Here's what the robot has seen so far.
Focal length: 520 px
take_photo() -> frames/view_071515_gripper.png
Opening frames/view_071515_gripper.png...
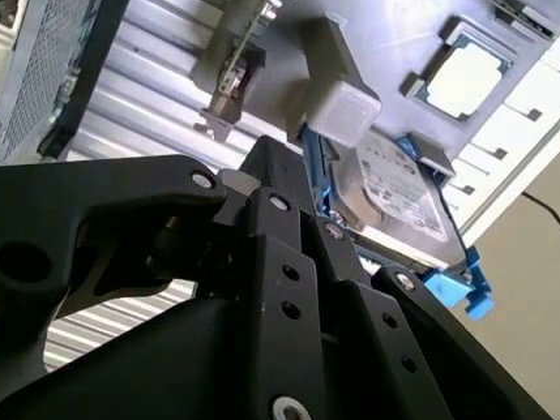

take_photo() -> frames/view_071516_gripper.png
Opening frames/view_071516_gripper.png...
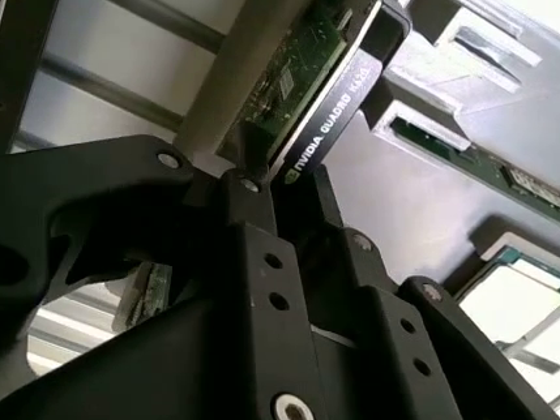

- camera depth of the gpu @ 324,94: 0.131 metres
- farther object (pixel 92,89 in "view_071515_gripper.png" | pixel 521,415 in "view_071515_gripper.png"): pixel 92,89 in "view_071515_gripper.png"
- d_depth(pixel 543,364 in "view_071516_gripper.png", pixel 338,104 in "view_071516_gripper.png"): 0.174 metres
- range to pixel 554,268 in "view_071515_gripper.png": 1.702 metres
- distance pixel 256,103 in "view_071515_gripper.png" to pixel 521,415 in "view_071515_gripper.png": 0.326 metres
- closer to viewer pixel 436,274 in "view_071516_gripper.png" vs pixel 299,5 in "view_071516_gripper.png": pixel 299,5 in "view_071516_gripper.png"
